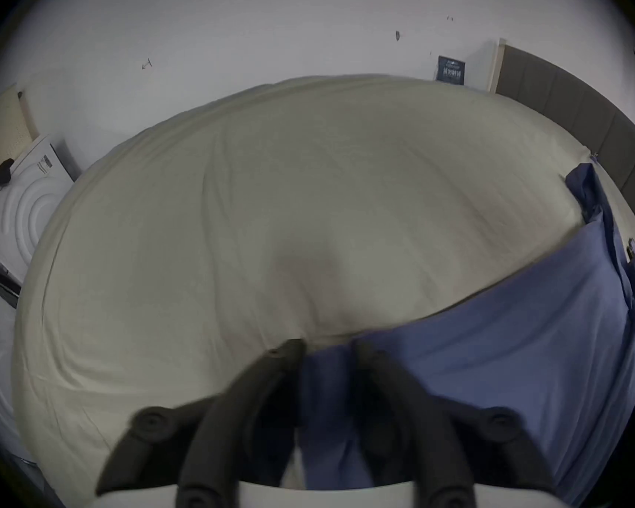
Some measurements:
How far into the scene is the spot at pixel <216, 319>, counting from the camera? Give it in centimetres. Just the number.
12.7
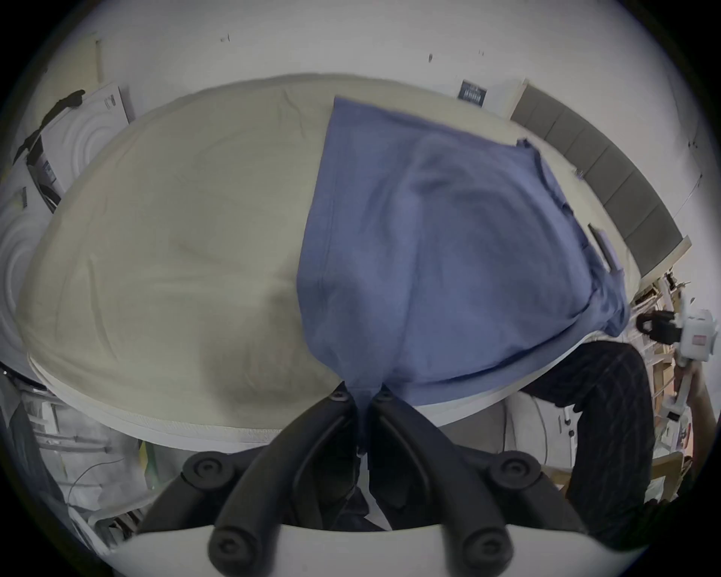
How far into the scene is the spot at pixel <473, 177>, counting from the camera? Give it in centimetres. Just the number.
23.4
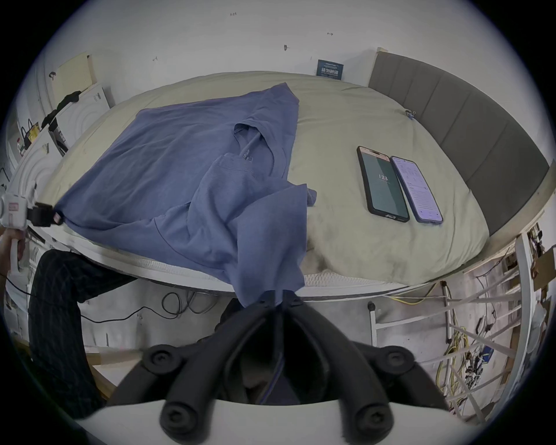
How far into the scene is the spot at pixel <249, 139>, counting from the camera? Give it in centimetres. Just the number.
25.8
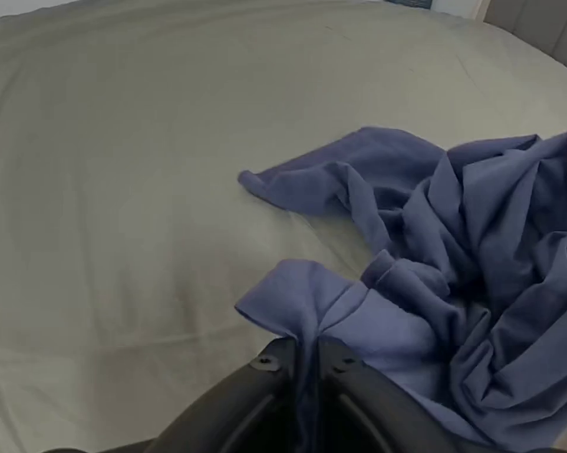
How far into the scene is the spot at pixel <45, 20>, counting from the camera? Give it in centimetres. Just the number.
47.3
